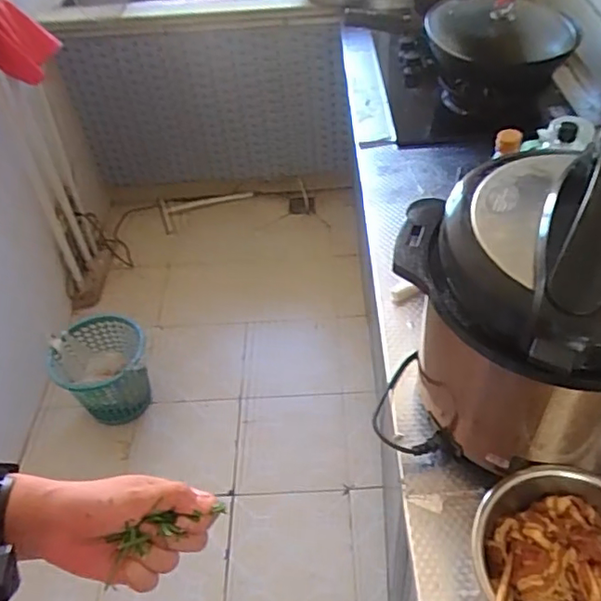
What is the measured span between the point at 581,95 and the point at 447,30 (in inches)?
13.84

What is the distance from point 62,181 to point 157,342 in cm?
65.3

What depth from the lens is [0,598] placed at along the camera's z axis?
38.1 centimetres

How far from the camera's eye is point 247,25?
2.091m

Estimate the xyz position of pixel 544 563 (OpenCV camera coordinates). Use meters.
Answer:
(0.248, 0.267, 0.570)

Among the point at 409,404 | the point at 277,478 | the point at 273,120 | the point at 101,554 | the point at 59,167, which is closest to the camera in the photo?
the point at 101,554

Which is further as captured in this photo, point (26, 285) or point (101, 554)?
point (26, 285)

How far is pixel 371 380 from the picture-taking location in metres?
1.795

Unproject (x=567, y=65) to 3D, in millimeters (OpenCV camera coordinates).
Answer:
(631, -555, 1342)

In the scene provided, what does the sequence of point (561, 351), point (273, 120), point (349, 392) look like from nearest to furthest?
point (561, 351), point (349, 392), point (273, 120)

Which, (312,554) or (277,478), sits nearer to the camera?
(312,554)

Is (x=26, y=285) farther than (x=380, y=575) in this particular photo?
Yes

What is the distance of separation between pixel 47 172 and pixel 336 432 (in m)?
1.225

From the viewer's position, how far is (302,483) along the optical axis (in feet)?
5.217

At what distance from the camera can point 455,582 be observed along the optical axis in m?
0.627

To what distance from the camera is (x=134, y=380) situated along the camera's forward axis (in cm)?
162.9

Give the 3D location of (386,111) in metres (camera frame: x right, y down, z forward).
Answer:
(0.204, -0.444, 1.352)

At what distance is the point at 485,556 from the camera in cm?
61.6

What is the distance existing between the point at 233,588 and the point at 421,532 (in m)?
0.907

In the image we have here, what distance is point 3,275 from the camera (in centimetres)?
177.6

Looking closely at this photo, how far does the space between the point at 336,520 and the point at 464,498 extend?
88.7 centimetres

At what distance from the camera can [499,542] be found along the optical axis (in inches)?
24.20

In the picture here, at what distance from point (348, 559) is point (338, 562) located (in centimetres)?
2.6
